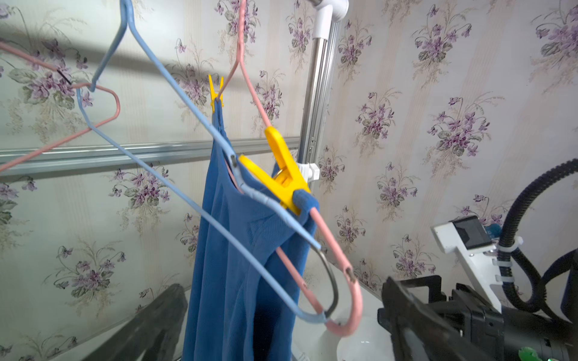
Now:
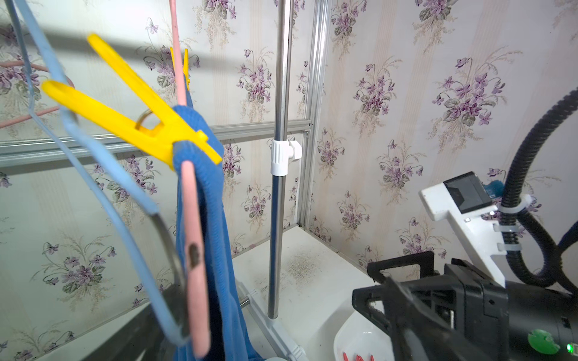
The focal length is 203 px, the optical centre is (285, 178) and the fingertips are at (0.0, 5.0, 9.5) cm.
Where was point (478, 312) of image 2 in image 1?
[481, 332]
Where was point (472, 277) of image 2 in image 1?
[476, 303]
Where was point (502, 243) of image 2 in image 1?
[499, 275]
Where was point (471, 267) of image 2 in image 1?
[473, 292]
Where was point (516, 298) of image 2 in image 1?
[510, 322]
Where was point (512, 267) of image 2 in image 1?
[507, 295]
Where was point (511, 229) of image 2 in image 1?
[506, 264]
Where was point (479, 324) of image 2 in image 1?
[481, 341]
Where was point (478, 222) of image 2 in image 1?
[480, 257]
